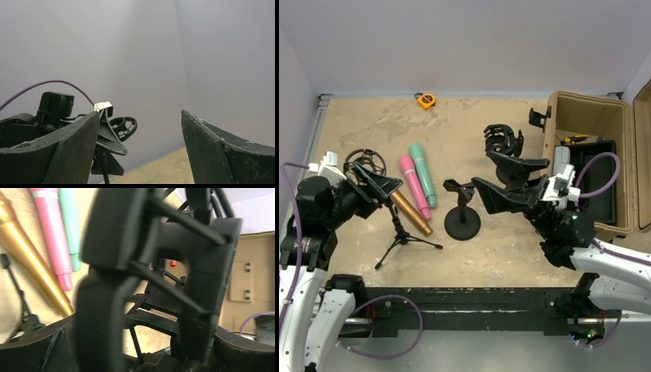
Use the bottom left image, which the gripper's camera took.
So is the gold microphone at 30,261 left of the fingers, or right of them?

Pretty sure it's left.

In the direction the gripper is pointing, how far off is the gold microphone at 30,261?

11.2cm from the fingertips.

